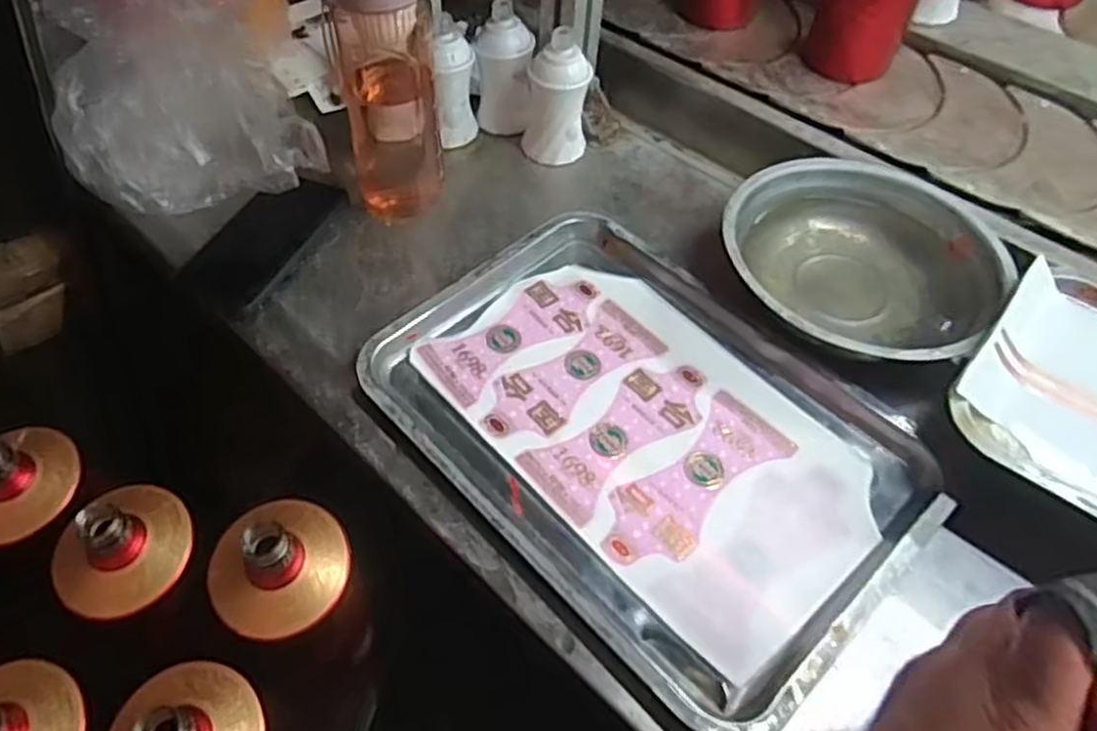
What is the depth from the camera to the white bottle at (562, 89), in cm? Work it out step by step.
Edge pixels: (565, 26), (553, 167)
Real span parallel to the image plane: about 12.6 cm
Span in the image = sqrt((565 - 553)^2 + (167 - 26)^2) = 142 px
Focal length: about 770 px
Depth = focal length * real span / span in the image = 770 * 12.6 / 142 = 68.3 cm
